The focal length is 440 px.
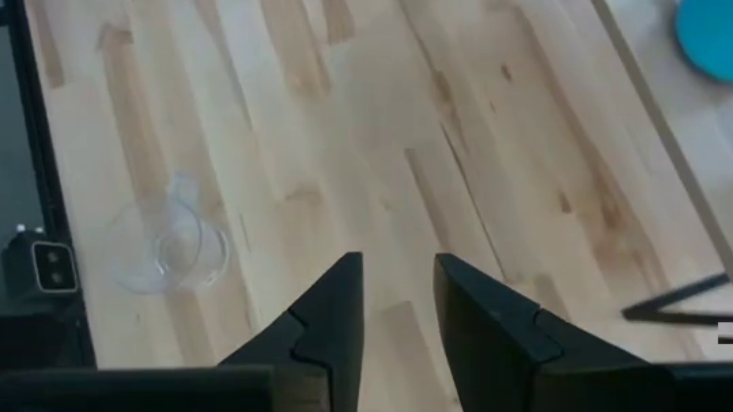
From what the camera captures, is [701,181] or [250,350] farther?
[701,181]

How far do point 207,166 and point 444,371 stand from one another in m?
0.288

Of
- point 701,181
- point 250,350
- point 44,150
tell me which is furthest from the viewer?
point 44,150

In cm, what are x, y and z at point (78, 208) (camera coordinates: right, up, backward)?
(-27.0, -0.3, -41.2)

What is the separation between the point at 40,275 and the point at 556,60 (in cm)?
51.1

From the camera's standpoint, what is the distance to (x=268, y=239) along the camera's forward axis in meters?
0.410

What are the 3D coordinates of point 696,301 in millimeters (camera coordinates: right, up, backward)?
(303, -87, -403)

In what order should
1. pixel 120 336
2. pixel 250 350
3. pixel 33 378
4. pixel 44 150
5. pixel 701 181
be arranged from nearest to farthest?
pixel 33 378 → pixel 250 350 → pixel 701 181 → pixel 120 336 → pixel 44 150

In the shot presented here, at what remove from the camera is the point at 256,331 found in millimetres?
394

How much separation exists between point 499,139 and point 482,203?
6.8cm

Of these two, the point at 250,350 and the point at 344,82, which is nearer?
the point at 250,350

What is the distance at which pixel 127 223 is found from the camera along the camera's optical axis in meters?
0.410

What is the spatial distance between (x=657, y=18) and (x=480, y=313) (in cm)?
31.8

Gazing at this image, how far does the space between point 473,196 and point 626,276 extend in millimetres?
157

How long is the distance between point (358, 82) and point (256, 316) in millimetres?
245

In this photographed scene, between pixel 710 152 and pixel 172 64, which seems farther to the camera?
pixel 172 64

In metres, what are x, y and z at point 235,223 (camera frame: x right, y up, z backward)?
(-0.121, -0.016, -0.413)

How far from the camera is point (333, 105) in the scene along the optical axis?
439 mm

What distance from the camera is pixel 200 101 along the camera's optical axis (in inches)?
17.23

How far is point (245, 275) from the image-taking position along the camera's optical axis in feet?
1.323

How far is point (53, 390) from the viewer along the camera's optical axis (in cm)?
3.5

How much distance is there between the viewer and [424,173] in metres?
0.426

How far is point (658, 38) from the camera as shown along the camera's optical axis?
0.294 meters
